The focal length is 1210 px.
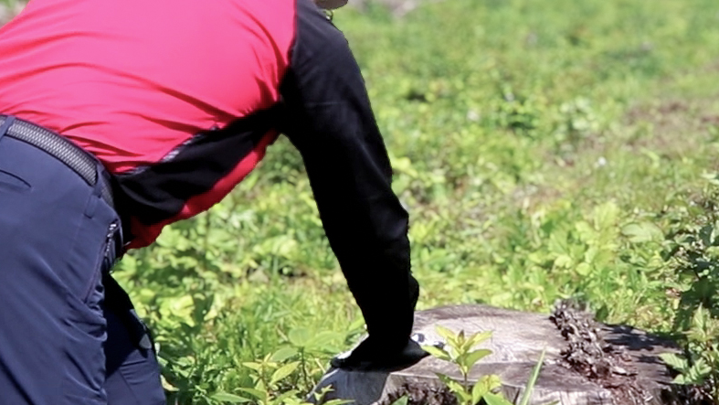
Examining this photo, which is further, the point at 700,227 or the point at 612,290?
the point at 612,290

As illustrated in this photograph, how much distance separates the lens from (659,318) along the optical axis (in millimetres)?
3986

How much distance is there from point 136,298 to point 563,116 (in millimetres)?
4758

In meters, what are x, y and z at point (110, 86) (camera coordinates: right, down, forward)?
(-0.49, -0.23, 2.51)

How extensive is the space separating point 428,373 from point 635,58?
10.8 meters

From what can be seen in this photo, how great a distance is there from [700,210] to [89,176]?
6.40 feet

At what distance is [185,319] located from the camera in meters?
4.13

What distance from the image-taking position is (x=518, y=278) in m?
4.64

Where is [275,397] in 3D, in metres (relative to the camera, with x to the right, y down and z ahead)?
(-0.22, 0.52, 3.21)

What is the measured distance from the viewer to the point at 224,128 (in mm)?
2643

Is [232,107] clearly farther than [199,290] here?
No

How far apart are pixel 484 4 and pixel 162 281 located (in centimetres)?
1984

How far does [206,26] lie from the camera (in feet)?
8.39

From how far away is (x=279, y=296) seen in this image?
4.64 meters

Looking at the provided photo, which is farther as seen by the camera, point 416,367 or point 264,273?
point 264,273

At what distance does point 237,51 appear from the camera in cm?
257

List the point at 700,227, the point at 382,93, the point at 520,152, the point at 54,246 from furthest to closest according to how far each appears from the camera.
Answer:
the point at 382,93 → the point at 520,152 → the point at 700,227 → the point at 54,246

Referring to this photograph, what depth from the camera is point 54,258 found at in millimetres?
2424

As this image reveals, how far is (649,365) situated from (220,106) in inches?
56.4

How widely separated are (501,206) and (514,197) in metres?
0.22

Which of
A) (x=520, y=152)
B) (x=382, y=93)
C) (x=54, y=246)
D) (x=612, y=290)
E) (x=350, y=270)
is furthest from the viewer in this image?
(x=382, y=93)

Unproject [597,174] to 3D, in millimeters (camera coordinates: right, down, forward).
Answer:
(1363, -165, 6816)

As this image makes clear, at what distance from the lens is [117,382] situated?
9.90 ft
